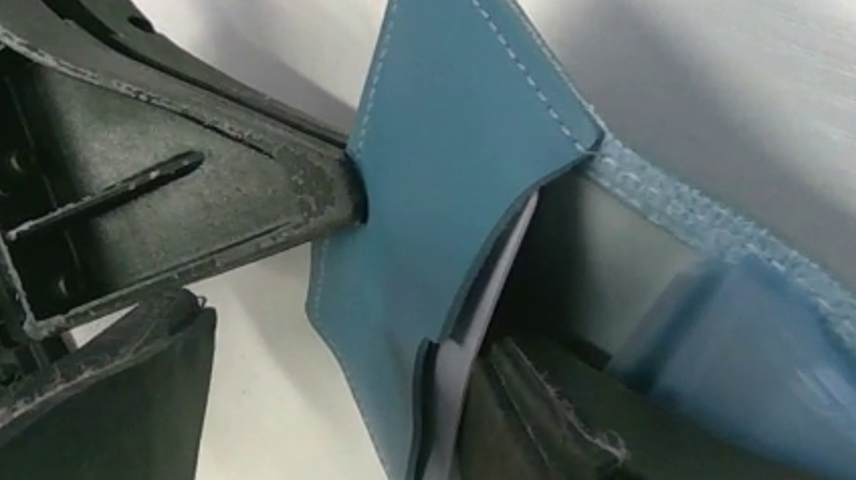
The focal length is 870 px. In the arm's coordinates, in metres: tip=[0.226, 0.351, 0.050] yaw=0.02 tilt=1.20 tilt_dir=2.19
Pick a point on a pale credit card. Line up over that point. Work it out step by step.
Pale credit card: pixel (449, 416)
Spot straight below the gripper: (391, 309)
Error right in the image ≈ 0.020 m
Error up in the image ≈ -0.015 m
Image right, in the arm's axes = (cos(yaw), sin(yaw)) = (cos(0.02), sin(0.02)) = (1.000, 0.020)
Image up, in the arm's axes = (-sin(yaw), cos(yaw)) = (-0.020, 1.000)
Move = error right · image right + error up · image up = 0.020 · (1.000, 0.020) + (-0.015) · (-0.020, 1.000) = (0.020, -0.015) m
Goal = tip + move = (0.226, 0.351) + (0.020, -0.015) = (0.246, 0.336) m
Length of the move = √(0.020² + (-0.015)²) = 0.025 m
Already lined up (within 0.02 m)? 0.025 ≥ 0.02, so no
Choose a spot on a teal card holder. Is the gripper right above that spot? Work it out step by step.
Teal card holder: pixel (457, 111)
Spot straight below the gripper: (391, 309)
Error right in the image ≈ 0.023 m
Error up in the image ≈ 0.033 m
Image right, in the arm's axes = (cos(yaw), sin(yaw)) = (cos(0.02), sin(0.02)) = (1.000, 0.020)
Image up, in the arm's axes = (-sin(yaw), cos(yaw)) = (-0.020, 1.000)
Move = error right · image right + error up · image up = 0.023 · (1.000, 0.020) + 0.033 · (-0.020, 1.000) = (0.022, 0.033) m
Goal = tip + move = (0.226, 0.351) + (0.022, 0.033) = (0.248, 0.384) m
Length of the move = √(0.022² + 0.033²) = 0.040 m
Lined up (within 0.02 m)? 0.040 ≥ 0.02, so no
